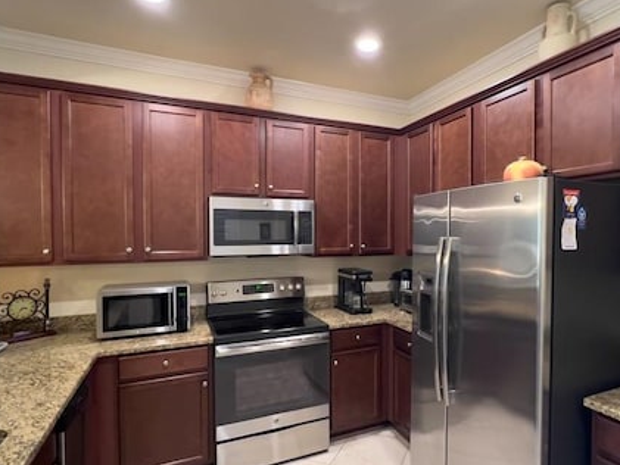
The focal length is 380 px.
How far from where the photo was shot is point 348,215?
312 centimetres

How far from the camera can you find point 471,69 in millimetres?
2842

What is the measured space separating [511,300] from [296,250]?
171cm

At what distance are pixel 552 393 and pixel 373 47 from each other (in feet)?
7.71

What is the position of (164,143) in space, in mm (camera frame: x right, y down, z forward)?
(-931, -583, 2720)

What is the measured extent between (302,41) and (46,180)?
1.78 meters

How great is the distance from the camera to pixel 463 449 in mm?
1760

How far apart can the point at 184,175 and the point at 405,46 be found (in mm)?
1742

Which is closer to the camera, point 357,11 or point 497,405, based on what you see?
point 497,405

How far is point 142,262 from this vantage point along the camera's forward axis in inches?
107

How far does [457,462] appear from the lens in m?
1.80

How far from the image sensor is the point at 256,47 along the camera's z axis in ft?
9.06

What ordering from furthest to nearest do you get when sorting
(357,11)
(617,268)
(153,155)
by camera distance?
(153,155) → (357,11) → (617,268)

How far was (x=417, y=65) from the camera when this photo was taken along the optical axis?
2883 millimetres

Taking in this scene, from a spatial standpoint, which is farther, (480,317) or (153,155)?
(153,155)

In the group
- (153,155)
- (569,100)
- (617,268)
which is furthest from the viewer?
(153,155)

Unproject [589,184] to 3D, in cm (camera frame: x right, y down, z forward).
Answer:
(113, -19, 141)

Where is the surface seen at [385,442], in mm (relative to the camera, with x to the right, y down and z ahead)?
(583, 1585, 2795)

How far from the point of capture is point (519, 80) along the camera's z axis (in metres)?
2.05

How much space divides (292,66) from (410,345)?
2.25m

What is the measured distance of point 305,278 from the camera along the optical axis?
3333 mm

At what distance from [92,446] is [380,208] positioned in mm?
2482
